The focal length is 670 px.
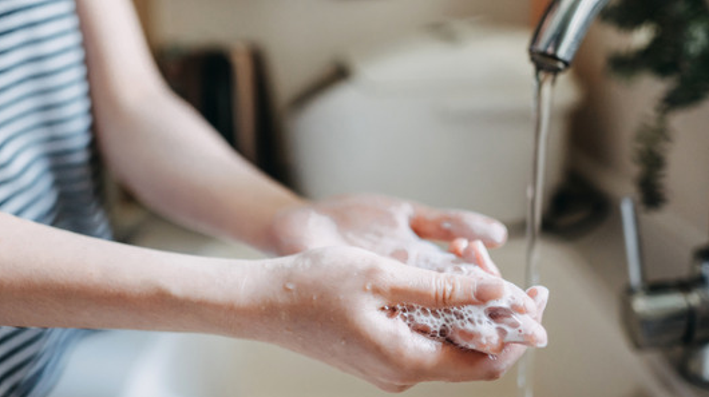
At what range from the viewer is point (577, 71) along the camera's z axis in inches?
46.8

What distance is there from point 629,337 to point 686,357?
0.17 feet

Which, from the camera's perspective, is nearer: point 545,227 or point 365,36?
point 545,227

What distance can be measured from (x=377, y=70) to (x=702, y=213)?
0.45m

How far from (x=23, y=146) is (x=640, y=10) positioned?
22.1 inches

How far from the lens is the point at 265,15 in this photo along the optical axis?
1301 millimetres

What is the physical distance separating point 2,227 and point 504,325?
288mm

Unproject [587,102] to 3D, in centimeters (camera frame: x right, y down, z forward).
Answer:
(39, -16, 114)

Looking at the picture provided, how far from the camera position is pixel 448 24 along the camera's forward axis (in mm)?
1077

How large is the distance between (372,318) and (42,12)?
17.1 inches

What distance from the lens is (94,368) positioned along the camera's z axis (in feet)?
2.06

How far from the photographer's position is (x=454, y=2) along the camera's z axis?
1.31 meters

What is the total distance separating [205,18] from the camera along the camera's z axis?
1.30m

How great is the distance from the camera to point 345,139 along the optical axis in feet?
3.17

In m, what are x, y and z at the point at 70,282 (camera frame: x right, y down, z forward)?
(-0.16, 0.05, 0.36)

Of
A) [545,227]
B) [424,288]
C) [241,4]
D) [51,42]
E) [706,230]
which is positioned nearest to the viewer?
[424,288]

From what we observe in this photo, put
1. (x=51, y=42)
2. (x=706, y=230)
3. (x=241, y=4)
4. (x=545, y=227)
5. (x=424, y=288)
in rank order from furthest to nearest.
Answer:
(x=241, y=4) > (x=545, y=227) > (x=706, y=230) > (x=51, y=42) > (x=424, y=288)

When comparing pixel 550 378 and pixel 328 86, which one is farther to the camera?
pixel 328 86

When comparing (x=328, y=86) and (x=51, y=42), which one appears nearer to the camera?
(x=51, y=42)

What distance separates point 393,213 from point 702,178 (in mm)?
441

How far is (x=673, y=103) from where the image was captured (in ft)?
2.05

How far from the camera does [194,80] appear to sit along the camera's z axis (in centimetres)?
109

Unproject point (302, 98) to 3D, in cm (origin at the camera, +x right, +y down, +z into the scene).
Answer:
(-8, -16, 106)
